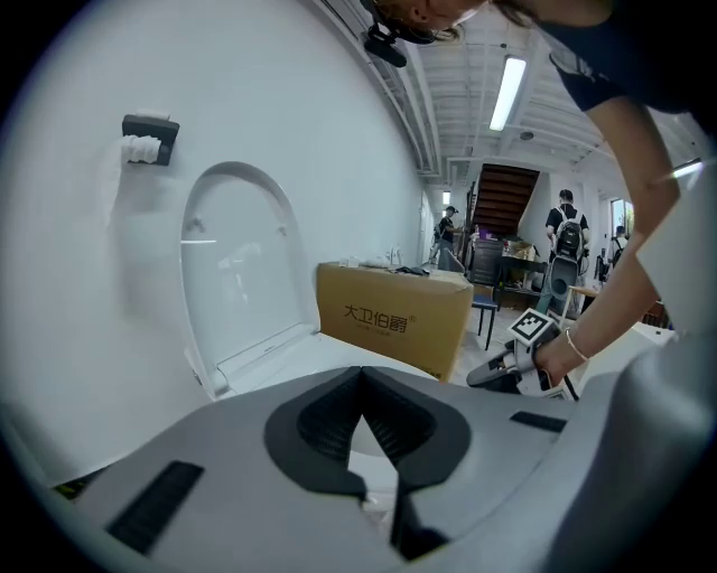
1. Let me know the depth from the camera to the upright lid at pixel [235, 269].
approx. 14.6 in
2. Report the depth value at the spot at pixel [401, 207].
approx. 85.6 in
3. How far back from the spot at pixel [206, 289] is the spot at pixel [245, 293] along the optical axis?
approx. 3.9 in
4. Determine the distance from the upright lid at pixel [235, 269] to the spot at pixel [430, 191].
approx. 158.5 in
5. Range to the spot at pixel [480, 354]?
approx. 56.4 in
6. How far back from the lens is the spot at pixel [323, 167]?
approx. 33.3 in
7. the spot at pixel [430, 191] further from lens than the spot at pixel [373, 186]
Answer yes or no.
yes
